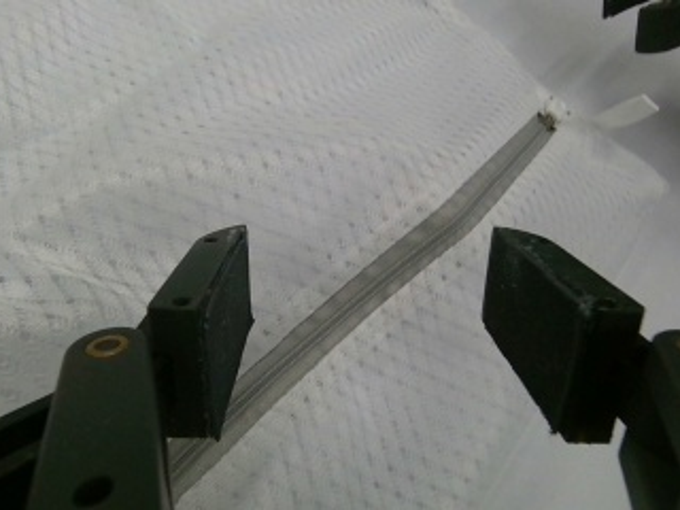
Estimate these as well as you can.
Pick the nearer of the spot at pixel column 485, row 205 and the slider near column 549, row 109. The spot at pixel column 485, row 205
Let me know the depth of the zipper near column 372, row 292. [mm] 171 millimeters
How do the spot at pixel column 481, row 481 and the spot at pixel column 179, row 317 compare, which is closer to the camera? The spot at pixel column 179, row 317
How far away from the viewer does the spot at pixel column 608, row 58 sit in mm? 302 millimeters
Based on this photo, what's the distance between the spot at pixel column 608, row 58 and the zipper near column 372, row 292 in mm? 251 millimeters
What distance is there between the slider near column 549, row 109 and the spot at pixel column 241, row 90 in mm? 170 millimeters
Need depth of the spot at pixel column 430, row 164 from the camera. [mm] 208 millimeters
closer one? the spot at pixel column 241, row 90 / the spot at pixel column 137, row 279 The spot at pixel column 137, row 279
